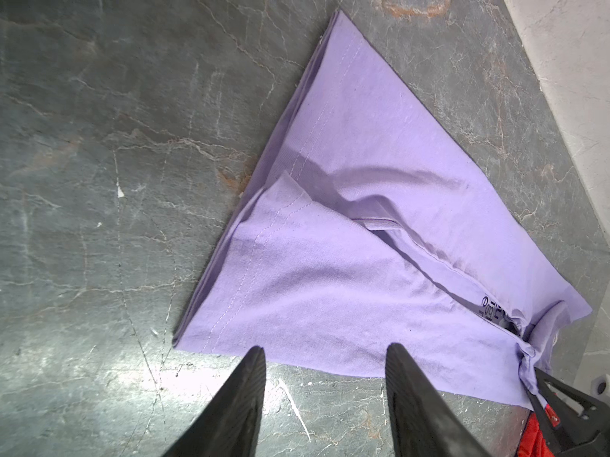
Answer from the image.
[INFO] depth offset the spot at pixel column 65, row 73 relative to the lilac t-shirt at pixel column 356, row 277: -7.4cm.
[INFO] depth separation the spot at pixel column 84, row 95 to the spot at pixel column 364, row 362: 9.9cm.
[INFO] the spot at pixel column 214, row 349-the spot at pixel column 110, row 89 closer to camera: The spot at pixel column 110, row 89.
